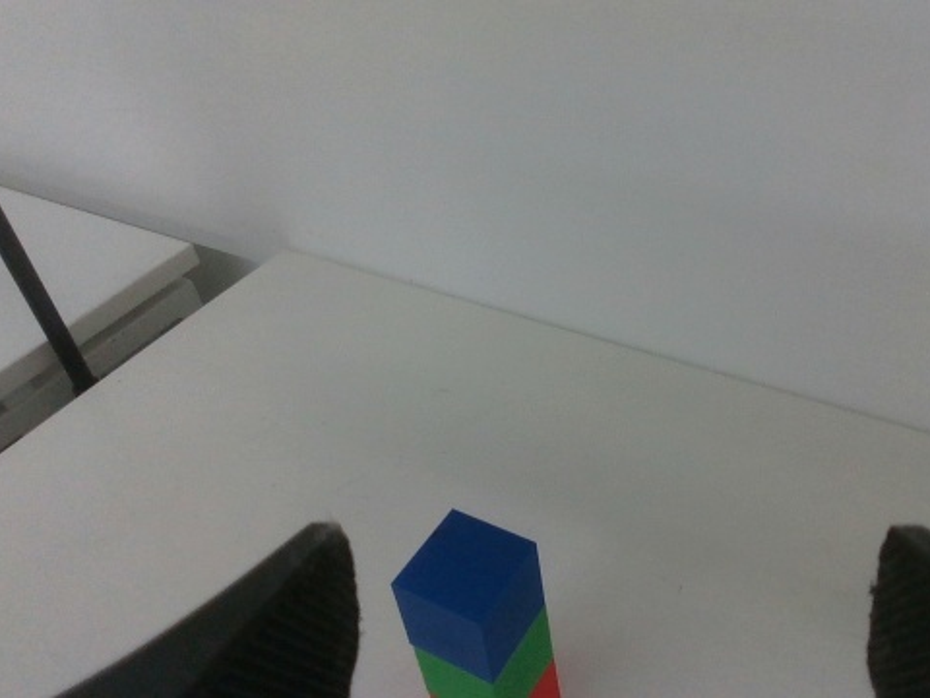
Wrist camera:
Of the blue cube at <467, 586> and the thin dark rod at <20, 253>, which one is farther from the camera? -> the thin dark rod
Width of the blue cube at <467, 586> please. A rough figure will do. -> 6 cm
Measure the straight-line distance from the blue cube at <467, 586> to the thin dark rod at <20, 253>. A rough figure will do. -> 59 cm
